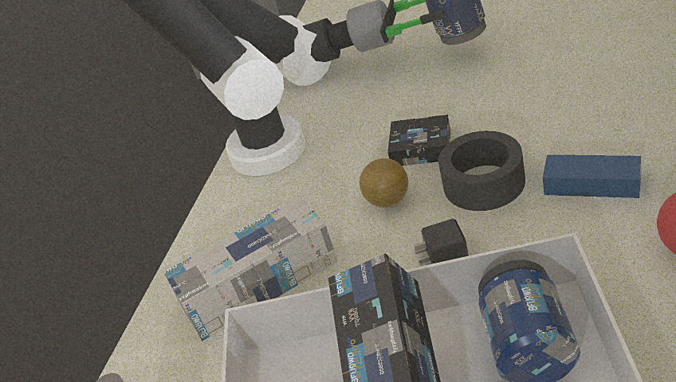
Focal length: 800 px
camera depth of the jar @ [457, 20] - 125 centimetres
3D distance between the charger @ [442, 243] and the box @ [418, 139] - 23 centimetres
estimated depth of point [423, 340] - 78 centimetres
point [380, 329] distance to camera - 75 centimetres
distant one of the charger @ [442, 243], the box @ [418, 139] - the box
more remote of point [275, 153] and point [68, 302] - point [68, 302]
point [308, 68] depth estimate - 135 centimetres
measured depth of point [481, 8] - 127 centimetres
